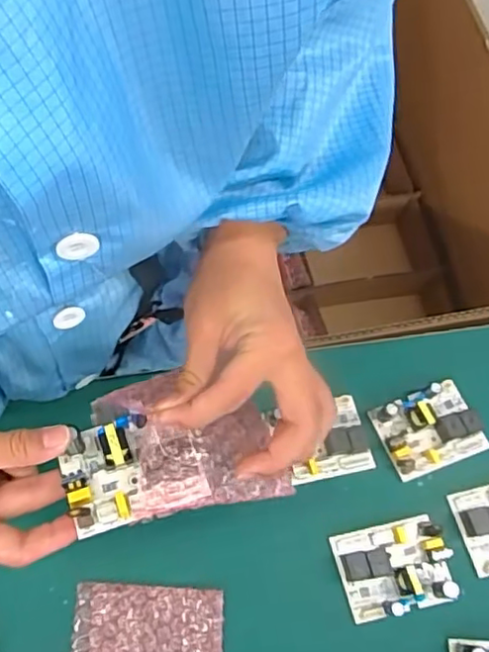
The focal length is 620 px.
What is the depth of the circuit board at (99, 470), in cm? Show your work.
Edge pixels: (99, 425), (99, 533)
Actual size ≈ 6.4 cm
Size in the image = 533 - 425 = 108 px
Distance = focal length · actual size / size in the image = 620 · 6.4 / 108 = 36.7 cm
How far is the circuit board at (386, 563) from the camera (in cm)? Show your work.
Edge pixels: (339, 578), (452, 550)
Actual size ≈ 8.9 cm
Size in the image = √((452 - 339)² + (578 - 550)²) = 116 px
Distance = focal length · actual size / size in the image = 620 · 8.9 / 116 = 47.6 cm
